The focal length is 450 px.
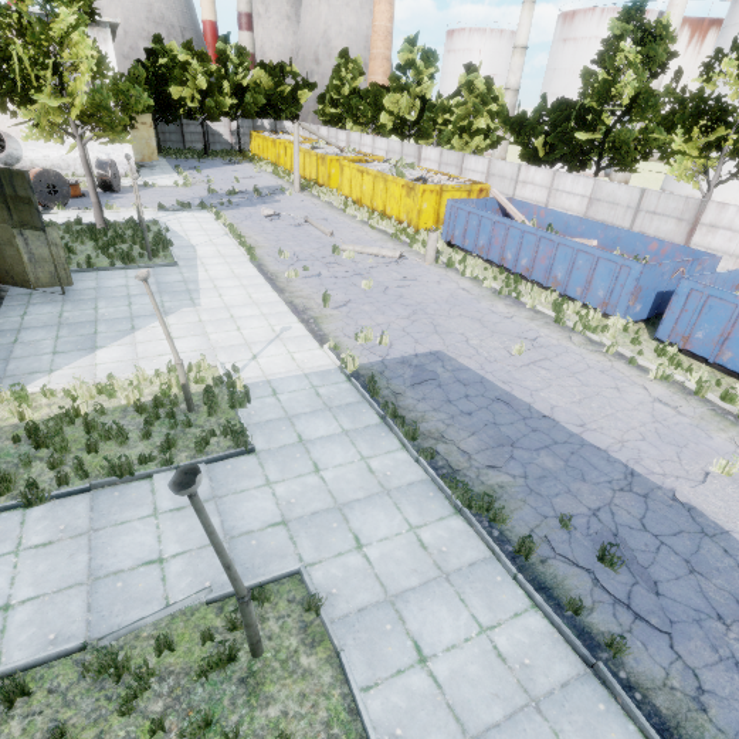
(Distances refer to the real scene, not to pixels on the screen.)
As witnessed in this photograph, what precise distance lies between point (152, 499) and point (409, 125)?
4410 centimetres

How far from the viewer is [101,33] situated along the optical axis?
3261 cm

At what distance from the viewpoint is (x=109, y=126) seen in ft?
68.4

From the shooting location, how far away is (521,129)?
33980 mm

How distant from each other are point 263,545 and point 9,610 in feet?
11.5

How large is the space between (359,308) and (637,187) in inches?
623

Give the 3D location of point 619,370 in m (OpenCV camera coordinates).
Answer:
(7.46, 0.07, 13.70)

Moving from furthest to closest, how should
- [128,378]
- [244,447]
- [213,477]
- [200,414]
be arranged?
[128,378], [200,414], [244,447], [213,477]

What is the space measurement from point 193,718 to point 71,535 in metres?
3.77

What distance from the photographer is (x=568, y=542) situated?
7756mm

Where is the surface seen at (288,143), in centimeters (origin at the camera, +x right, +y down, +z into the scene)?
(-779, -2146, 4452)

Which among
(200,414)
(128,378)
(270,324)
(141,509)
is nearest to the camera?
(141,509)

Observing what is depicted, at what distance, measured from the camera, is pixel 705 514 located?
868cm

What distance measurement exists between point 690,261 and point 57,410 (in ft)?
66.4

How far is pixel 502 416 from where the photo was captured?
36.6ft

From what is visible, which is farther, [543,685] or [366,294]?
[366,294]

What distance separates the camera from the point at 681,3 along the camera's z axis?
47339 millimetres

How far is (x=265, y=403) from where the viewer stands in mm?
10902

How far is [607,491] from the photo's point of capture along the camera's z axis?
906 cm

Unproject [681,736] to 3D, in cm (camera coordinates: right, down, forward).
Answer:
(379, 448, 534)

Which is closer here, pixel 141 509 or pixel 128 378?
pixel 141 509

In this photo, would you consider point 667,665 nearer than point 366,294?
Yes

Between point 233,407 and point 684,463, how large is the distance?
33.4ft
